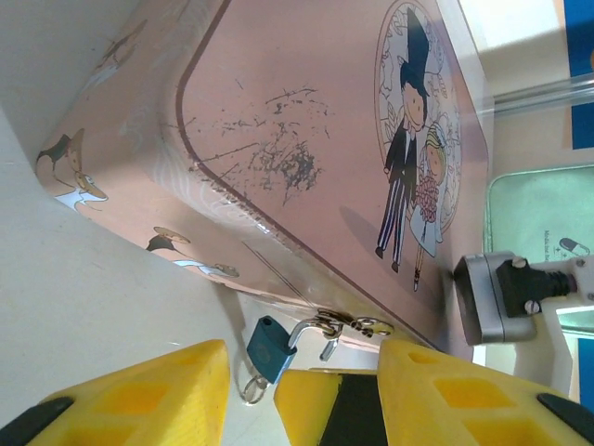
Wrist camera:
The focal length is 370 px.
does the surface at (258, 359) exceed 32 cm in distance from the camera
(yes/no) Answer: No
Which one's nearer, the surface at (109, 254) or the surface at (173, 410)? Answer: The surface at (173, 410)
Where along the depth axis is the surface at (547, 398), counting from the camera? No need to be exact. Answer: Approximately 6 cm
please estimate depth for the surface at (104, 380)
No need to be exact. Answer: Approximately 7 cm
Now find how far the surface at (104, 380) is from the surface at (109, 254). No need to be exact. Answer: Approximately 8 cm
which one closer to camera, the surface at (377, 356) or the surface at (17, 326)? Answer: The surface at (17, 326)
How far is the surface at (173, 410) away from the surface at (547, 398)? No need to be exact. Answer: Approximately 6 cm
